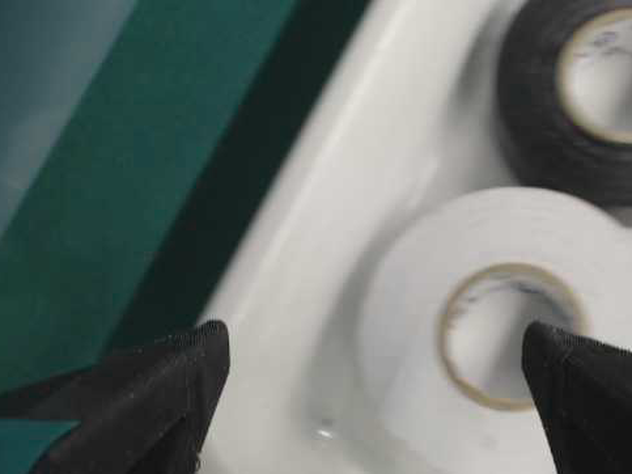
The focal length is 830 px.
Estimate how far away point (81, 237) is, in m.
0.238
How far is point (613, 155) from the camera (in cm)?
20.3
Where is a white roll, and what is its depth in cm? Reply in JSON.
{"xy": [504, 258], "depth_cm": 20.3}
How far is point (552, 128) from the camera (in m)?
0.207
